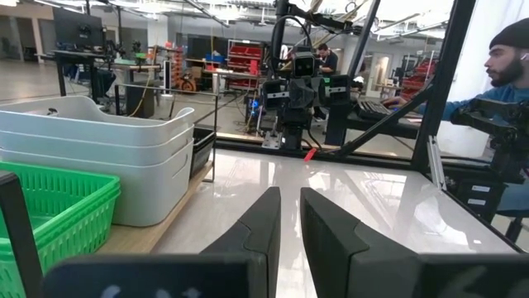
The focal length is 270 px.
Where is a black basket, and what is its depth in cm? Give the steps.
Position in the image: (204, 136)
Opposite edges: (201, 168), (205, 128)
Size in the image = sqrt((205 - 201)^2 + (168 - 128)^2) = 40 px
Real size ≈ 7.4 cm
Depth = focal length * real size / size in the image = 270 * 7.4 / 40 = 50.0 cm
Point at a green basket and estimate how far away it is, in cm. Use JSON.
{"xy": [81, 206], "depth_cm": 23.6}
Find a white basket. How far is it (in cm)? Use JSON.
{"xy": [79, 122], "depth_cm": 29.1}
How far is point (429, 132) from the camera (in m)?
0.712
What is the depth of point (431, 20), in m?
3.458
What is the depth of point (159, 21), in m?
3.794
